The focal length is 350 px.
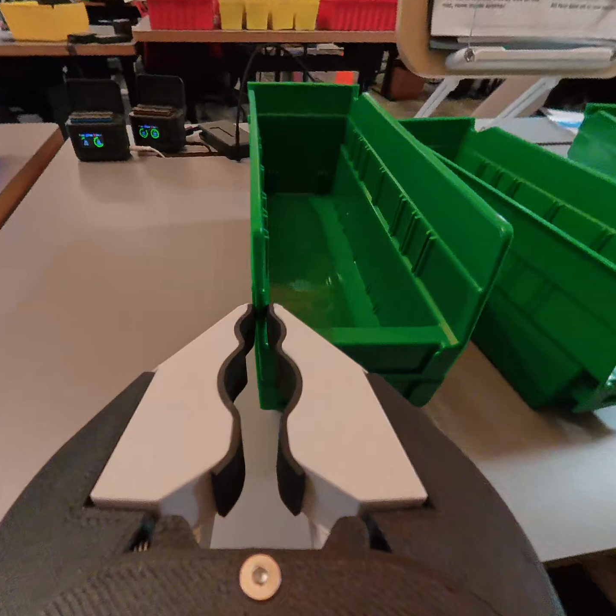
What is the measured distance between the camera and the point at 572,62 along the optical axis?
0.497 m

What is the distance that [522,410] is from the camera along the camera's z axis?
0.244 metres

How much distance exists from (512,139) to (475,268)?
0.250 meters

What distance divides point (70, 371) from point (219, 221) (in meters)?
0.238

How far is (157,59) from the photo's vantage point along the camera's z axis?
1.606 m

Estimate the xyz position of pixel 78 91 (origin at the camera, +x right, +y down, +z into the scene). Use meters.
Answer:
(-0.335, -0.309, 0.493)

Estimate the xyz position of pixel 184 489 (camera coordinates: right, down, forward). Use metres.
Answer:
(-0.024, 0.035, 0.060)

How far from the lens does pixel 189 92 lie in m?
2.092

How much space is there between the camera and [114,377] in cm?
22.2

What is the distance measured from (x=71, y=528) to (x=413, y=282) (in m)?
0.195

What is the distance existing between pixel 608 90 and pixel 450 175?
287.2cm

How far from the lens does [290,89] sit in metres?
0.341

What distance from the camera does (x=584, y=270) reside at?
0.202m

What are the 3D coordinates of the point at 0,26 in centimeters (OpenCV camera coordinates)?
(-139.7, -125.7, 152.6)

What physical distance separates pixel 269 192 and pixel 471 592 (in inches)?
15.24

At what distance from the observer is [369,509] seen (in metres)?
0.062

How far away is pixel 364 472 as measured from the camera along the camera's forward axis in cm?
6.8
